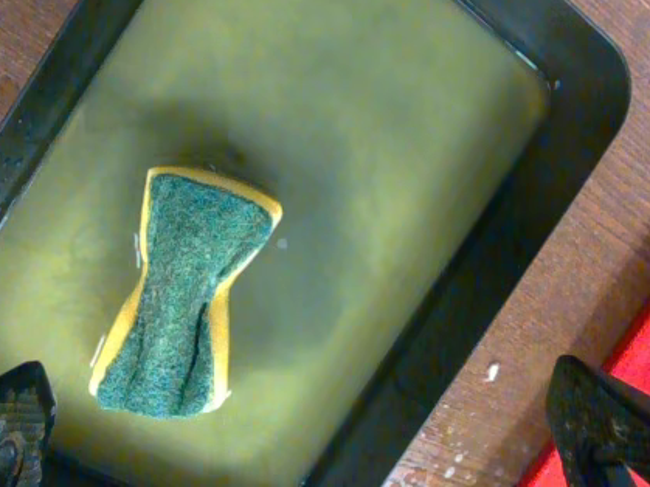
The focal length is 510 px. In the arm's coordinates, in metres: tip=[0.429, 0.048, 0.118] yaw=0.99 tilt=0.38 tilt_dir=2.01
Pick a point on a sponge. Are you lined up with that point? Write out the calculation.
Sponge: at (211, 217)
Spot straight below the gripper: (247, 264)
Offset right in the picture ≈ -0.013 m
Offset up in the picture ≈ 0.019 m
Picture right, in the arm's axes = (cos(yaw), sin(yaw)) = (cos(0.99), sin(0.99)) = (0.549, 0.836)
Picture up, in the arm's axes = (-sin(yaw), cos(yaw)) = (-0.836, 0.549)
Move = offset right × picture right + offset up × picture up = -0.013 × (0.549, 0.836) + 0.019 × (-0.836, 0.549) = (-0.023, 0.000) m
New position = tip + move = (0.429, 0.048) + (-0.023, 0.000) = (0.406, 0.048) m
Length of the move = √((-0.023)² + 0.000²) = 0.023 m
Lined up (within 0.02 m)? 0.023 ≥ 0.02, so no
